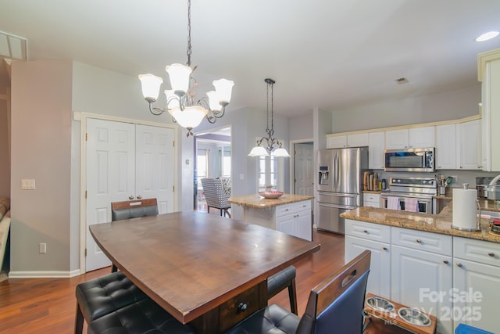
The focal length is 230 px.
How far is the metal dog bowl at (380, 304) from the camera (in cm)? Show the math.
Edge pixels: (366, 300), (394, 308)
True size ≈ 24.0 cm
Size in the image = sqrt((394 - 366)^2 + (308 - 300)^2) = 29 px
Depth = focal length * true size / size in the image = 230 * 24.0 / 29 = 190.3 cm
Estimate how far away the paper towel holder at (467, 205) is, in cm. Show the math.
Edge pixels: (466, 184), (465, 230)
True size ≈ 33.3 cm
Size in the image = sqrt((466 - 465)^2 + (230 - 184)^2) = 46 px
Depth = focal length * true size / size in the image = 230 * 33.3 / 46 = 166.5 cm
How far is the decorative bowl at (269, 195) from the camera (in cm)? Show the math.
Edge pixels: (258, 194), (283, 194)
True size ≈ 36.2 cm
Size in the image = 283 - 258 = 25 px
Depth = focal length * true size / size in the image = 230 * 36.2 / 25 = 333.0 cm
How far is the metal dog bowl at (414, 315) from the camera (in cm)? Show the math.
Edge pixels: (397, 311), (431, 322)
True size ≈ 26.5 cm
Size in the image = sqrt((431 - 397)^2 + (322 - 311)^2) = 36 px
Depth = focal length * true size / size in the image = 230 * 26.5 / 36 = 169.3 cm
